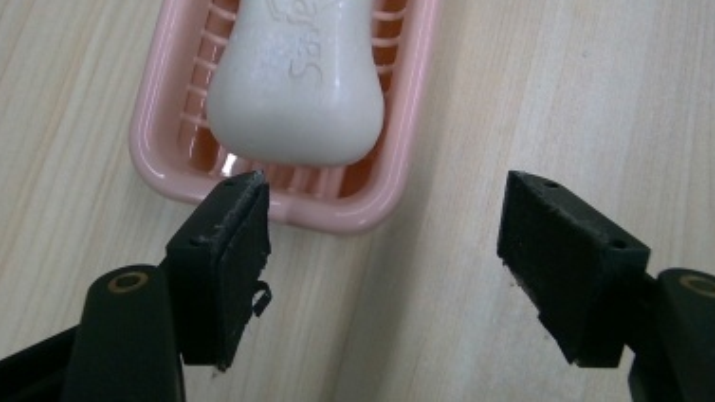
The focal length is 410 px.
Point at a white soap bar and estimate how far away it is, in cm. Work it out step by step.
Pixel: (294, 101)
Opposite edges: (226, 48), (371, 57)
Size in pixels = sqrt((371 - 226)^2 + (57 - 48)^2) = 145 px
True size ≈ 4.0 cm
Distance = focal length * true size / size in pixels = 410 * 4.0 / 145 = 11.3 cm
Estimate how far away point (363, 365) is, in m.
0.146
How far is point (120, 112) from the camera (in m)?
0.160
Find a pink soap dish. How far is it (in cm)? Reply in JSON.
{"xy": [164, 141], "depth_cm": 13.0}
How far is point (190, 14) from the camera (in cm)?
13.5
